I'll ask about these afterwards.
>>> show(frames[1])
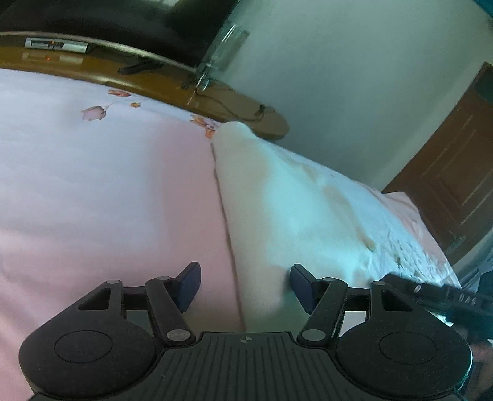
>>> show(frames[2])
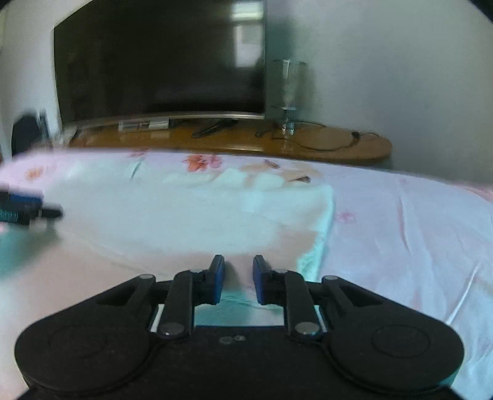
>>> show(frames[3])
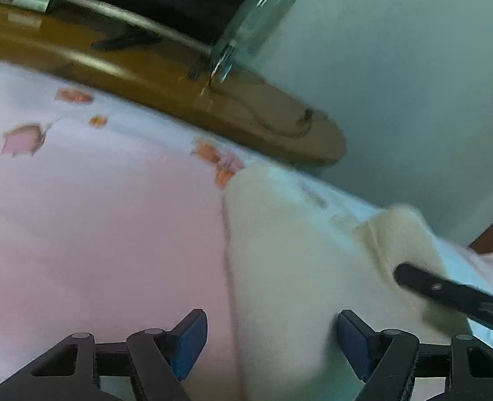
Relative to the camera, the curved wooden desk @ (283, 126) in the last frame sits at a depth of 75.9 centimeters.
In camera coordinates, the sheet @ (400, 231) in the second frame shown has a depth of 20.1 centimeters.
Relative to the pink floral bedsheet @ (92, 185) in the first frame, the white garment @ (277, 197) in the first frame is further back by 5.0 centimeters.
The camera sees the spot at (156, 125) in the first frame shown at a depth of 25.3 centimeters.
